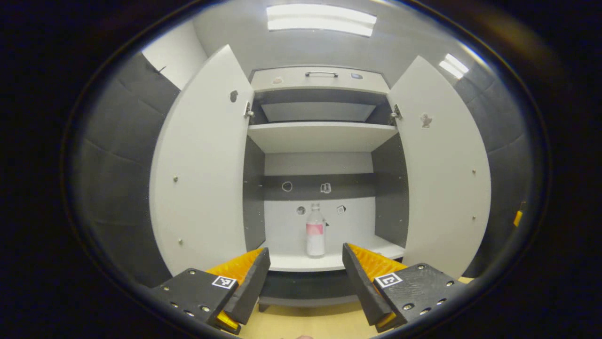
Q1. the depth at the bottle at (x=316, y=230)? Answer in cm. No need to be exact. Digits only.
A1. 44

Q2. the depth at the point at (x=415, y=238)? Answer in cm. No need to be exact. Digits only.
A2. 30

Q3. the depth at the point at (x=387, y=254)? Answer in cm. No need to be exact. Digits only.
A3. 35

